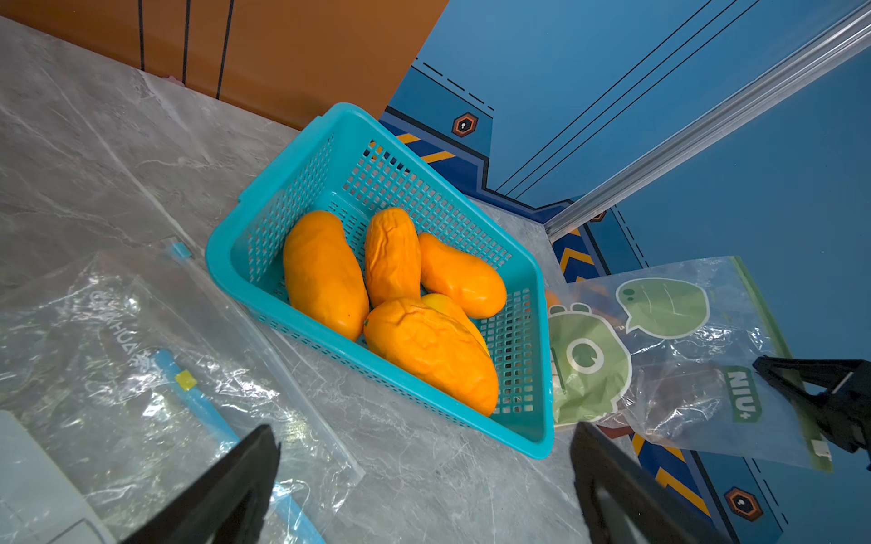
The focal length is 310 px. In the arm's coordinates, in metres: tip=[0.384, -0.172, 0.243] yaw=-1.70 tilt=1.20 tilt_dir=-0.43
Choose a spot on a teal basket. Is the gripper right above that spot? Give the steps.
Teal basket: pixel (346, 171)
Spot straight below the gripper: (254, 479)
Gap right in the picture: about 0.005 m
Gap up in the picture: about 0.311 m
Picture right, in the arm's axes = (cos(yaw), sin(yaw)) = (cos(-1.70), sin(-1.70)) = (-0.129, -0.992)
Picture up, in the arm's axes = (-sin(yaw), cos(yaw)) = (0.992, -0.129)
Move = gap right * picture right + gap up * picture up = 0.005 * (-0.129, -0.992) + 0.311 * (0.992, -0.129) = (0.308, -0.045) m
New position = tip + move = (0.384, -0.172) + (0.308, -0.045) = (0.692, -0.217) m
Distance to move = sqrt(0.308^2 + (-0.045)^2) = 0.311 m
Lined up (within 0.02 m)? 0.311 >= 0.02, so no
